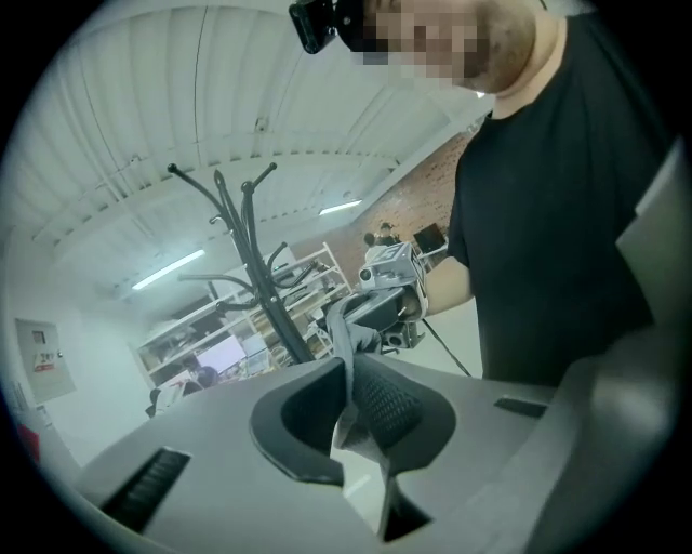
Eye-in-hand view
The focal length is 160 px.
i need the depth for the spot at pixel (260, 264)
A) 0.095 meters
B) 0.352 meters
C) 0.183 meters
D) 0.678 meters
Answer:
B
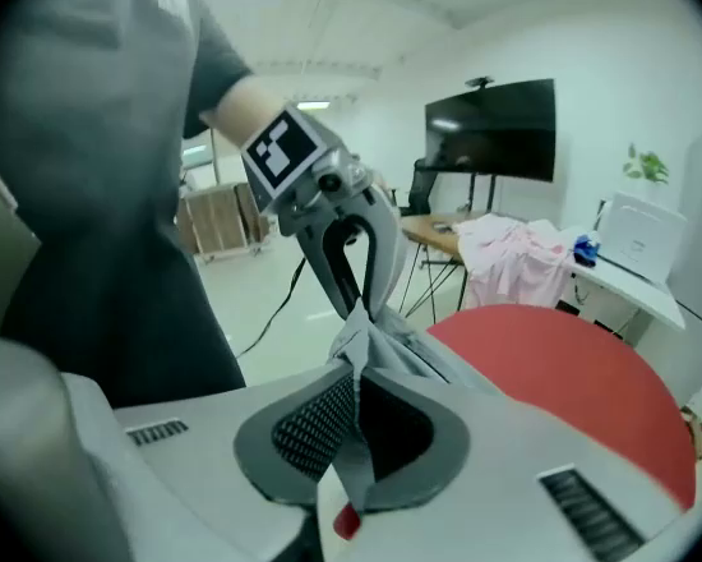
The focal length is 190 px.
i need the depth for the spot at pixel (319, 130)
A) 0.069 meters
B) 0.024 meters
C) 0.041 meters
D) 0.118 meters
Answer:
D
